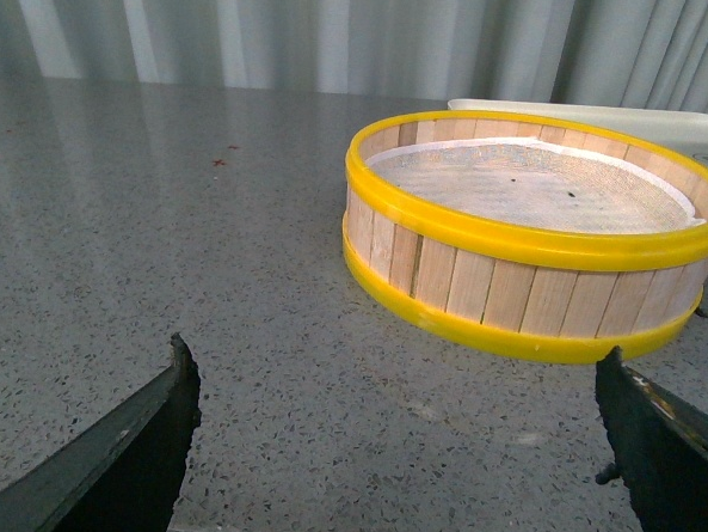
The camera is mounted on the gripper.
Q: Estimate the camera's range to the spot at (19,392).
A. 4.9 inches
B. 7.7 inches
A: B
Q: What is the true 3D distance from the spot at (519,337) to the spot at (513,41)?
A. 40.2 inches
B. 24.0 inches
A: B
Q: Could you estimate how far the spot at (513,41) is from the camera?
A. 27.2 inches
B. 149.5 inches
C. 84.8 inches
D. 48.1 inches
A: A
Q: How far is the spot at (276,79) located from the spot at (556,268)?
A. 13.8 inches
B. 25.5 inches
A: B
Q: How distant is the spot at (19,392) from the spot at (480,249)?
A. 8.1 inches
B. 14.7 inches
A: A
